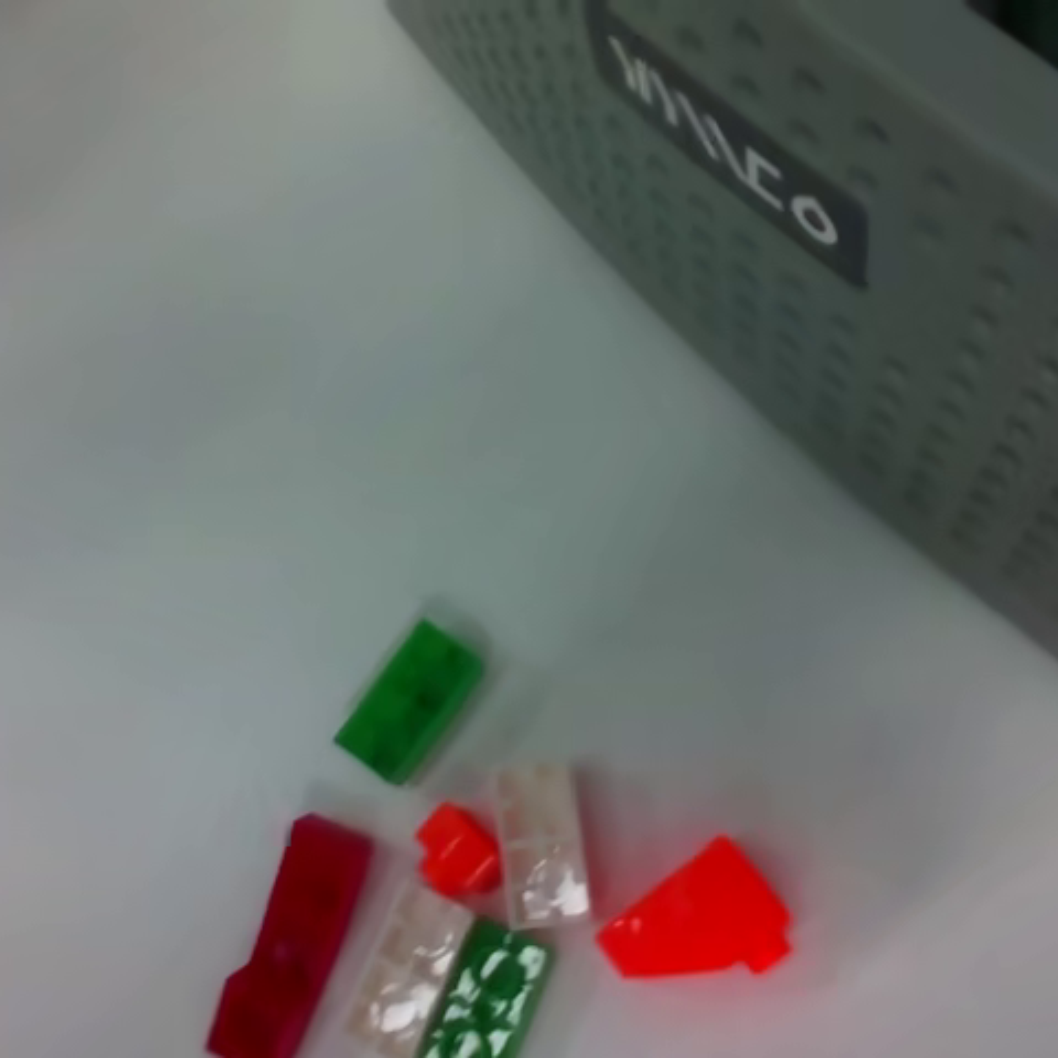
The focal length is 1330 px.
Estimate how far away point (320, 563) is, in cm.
29.9
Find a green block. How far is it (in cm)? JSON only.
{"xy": [415, 699], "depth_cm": 27.9}
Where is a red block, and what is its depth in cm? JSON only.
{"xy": [267, 1003], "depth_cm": 26.8}
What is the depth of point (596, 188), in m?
0.258
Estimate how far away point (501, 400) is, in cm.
30.0
